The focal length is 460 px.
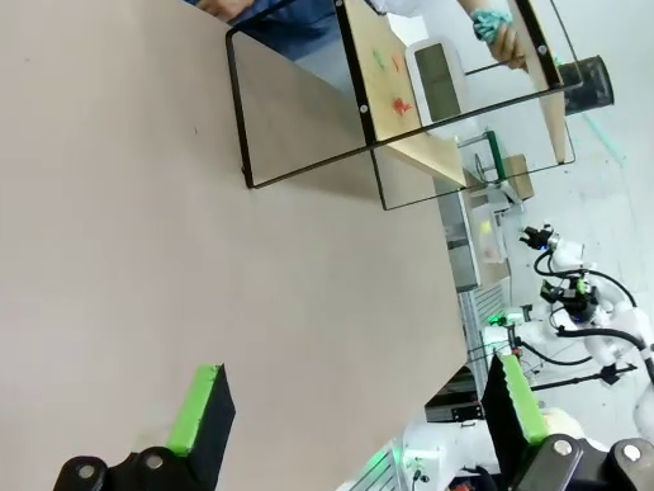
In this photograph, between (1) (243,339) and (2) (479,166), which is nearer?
(1) (243,339)

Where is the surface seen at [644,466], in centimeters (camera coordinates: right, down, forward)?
(7.0, 4.8, 7.5)

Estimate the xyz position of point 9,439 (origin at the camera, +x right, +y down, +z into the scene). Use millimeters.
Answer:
(-200, 122, 222)

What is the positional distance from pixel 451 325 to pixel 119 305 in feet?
2.973

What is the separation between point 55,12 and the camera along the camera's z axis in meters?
0.309

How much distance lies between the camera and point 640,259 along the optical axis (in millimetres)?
2922

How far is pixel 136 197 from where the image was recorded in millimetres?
365

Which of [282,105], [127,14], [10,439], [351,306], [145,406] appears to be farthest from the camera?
[351,306]

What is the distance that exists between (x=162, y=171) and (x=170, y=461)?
13.51 inches

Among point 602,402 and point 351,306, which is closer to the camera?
point 351,306

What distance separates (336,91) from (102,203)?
545 millimetres

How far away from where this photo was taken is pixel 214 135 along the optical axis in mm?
472

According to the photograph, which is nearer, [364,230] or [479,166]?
[364,230]

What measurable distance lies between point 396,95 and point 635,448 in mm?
483

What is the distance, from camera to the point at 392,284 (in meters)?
0.812

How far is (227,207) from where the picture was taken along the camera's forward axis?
46.8 centimetres

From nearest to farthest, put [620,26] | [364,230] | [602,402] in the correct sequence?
[364,230]
[620,26]
[602,402]

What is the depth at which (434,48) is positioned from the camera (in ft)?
2.036

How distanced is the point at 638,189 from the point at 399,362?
10.446 ft

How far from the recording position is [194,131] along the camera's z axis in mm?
446

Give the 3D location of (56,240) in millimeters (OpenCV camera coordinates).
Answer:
(-194, -4, 290)

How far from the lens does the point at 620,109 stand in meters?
2.981

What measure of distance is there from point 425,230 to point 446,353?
0.290 m
